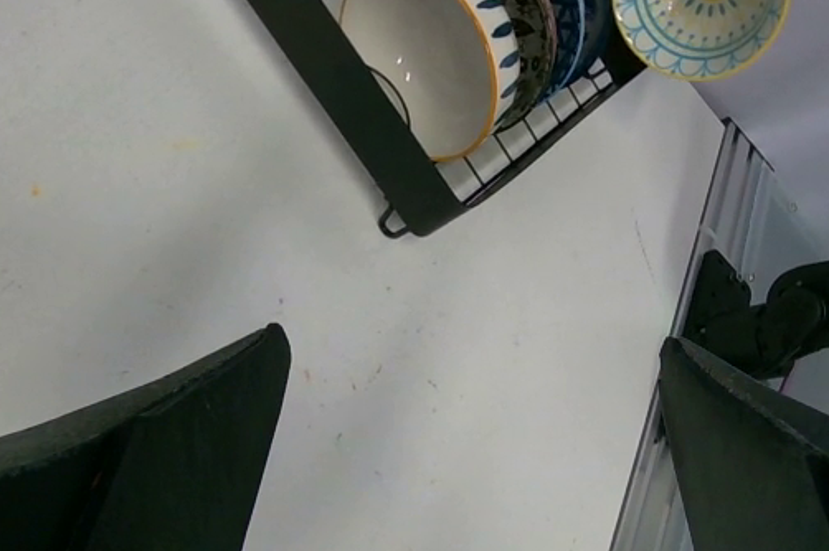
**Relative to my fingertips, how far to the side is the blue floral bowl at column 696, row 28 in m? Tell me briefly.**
0.147 metres right, more or less.

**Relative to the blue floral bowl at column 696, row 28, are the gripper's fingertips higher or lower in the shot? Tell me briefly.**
In the shot, the gripper's fingertips appear lower than the blue floral bowl at column 696, row 28.

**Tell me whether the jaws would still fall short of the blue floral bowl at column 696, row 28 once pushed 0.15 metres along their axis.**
yes

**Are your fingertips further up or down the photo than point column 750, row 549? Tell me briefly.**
The fingertips are further up in the photo.

